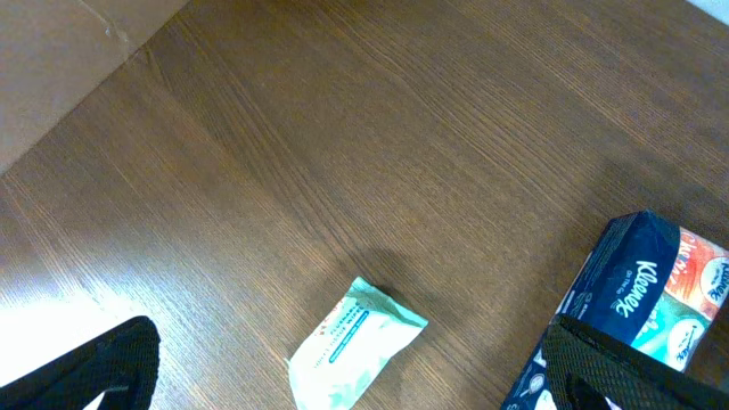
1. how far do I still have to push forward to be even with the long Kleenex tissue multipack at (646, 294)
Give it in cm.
13.4 cm
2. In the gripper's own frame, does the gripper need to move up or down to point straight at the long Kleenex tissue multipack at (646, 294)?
down
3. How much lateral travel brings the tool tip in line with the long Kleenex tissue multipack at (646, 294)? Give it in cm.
19.9 cm right
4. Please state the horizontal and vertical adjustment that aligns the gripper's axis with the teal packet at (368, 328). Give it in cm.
0.3 cm right, 14.1 cm down
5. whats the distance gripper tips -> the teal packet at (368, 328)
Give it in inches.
8.0 in
